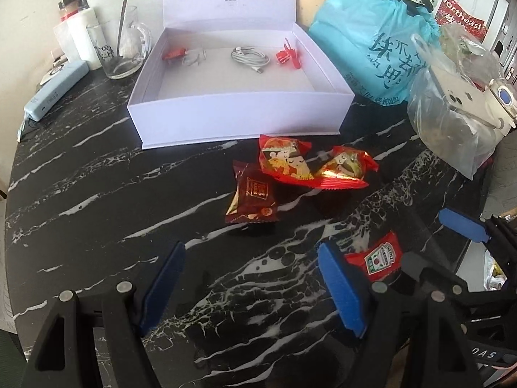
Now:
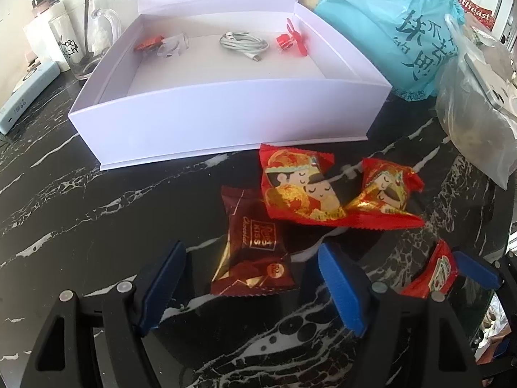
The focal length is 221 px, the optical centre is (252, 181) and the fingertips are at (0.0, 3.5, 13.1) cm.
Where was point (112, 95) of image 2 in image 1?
[150, 95]
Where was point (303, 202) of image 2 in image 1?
[285, 168]
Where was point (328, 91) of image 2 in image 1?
[310, 100]
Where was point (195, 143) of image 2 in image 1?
[214, 132]
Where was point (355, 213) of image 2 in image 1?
[319, 178]
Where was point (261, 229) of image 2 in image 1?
[258, 185]
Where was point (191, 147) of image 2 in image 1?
[211, 135]
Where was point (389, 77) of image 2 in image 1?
[366, 86]
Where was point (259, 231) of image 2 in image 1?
[256, 186]
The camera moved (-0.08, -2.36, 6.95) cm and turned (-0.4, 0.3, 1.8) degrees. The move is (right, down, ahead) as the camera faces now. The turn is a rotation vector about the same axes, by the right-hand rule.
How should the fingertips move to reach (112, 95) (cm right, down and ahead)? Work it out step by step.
In image 1: (150, 95)
Lens distortion: too large to triangulate
Estimated depth ≈ 15.8 cm
Right of the camera ≈ -12.5 cm
Down from the camera ≈ -7.6 cm
From the fingertips = (right, down, depth) - fingertips = (-12.5, -7.6, 15.8) - (0.0, 3.5, 13.1) = (-12.5, -11.1, 2.7) cm
Between the fingers? no
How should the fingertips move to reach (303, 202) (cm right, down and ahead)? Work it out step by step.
In image 1: (285, 168)
Lens distortion: small
Without the rotation = (285, 168) rotated by (0.4, -0.3, -1.8) degrees = (283, 165)
Shift in y = 165 - 202 = -37 px
Pixels from centre = 165 - 181 = -16 px
Depth = (focal length × move down - pixels from centre × move ahead) / shift = (221 × (-2.36) - (-16) × 6.95) / (-37) = (-521.56 - (-111.2)) / (-37) = -410.36 / (-37) = 11.1 cm
Right of the camera = (x - centre x) × depth / focal length = (303 - 252) × 11.1 / 221 = 2.6 cm
Down from the camera = (y - centre y) × depth / focal length = (202 - 181) × 11.1 / 221 = 1.1 cm
From the fingertips = (right, down, depth) - fingertips = (2.6, 1.1, 11.1) - (0.0, 3.5, 13.1) = (2.6, -2.4, -2.0) cm
Between the fingers? no
